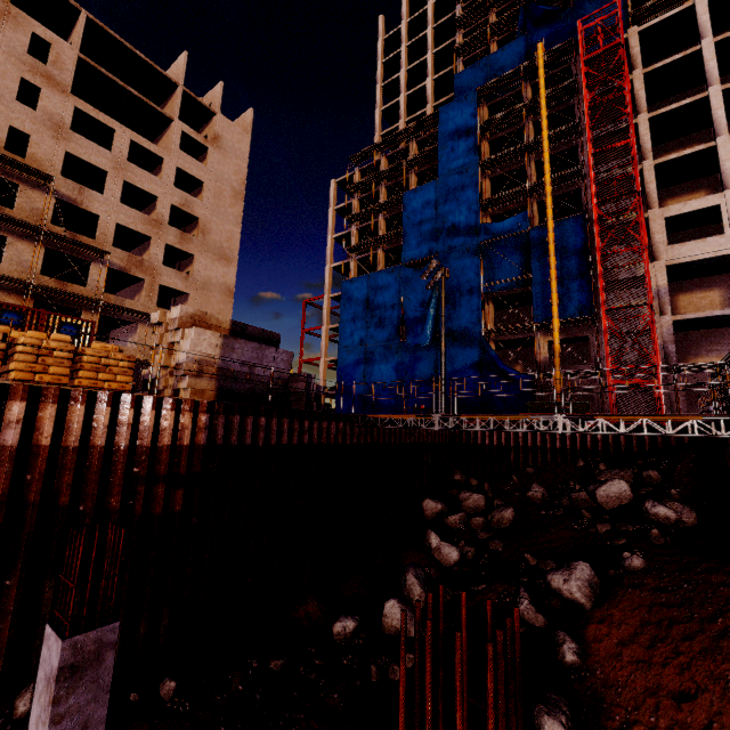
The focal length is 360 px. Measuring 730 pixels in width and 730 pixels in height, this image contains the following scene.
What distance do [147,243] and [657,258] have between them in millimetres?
42105

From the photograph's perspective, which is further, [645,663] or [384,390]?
[384,390]

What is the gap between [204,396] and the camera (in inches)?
441

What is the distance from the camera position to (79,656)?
432 centimetres

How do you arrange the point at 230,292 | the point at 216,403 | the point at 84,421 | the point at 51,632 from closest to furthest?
1. the point at 51,632
2. the point at 84,421
3. the point at 216,403
4. the point at 230,292

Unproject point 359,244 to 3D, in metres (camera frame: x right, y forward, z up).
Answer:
(-0.58, 40.94, 13.50)

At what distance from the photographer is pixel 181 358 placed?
1106 centimetres

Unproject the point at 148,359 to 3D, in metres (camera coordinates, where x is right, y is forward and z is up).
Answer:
(-18.68, 31.55, 0.44)

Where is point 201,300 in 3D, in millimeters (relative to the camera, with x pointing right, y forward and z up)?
(-16158, 36031, 6362)

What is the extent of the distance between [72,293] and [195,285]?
10.7m

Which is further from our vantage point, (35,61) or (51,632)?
(35,61)

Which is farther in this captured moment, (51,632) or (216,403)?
(216,403)

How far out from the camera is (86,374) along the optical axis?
9.12 m

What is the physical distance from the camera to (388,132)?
49.9 meters

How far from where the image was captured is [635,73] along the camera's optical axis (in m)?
28.5

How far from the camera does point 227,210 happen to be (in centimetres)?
3925

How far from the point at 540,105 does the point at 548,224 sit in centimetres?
1089

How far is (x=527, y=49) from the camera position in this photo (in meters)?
36.8

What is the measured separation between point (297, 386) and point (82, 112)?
107 feet

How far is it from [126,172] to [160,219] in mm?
4212

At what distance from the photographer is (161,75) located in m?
35.1

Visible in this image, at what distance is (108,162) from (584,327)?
40682mm

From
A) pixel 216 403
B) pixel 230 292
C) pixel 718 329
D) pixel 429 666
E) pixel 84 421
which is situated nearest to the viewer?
pixel 429 666
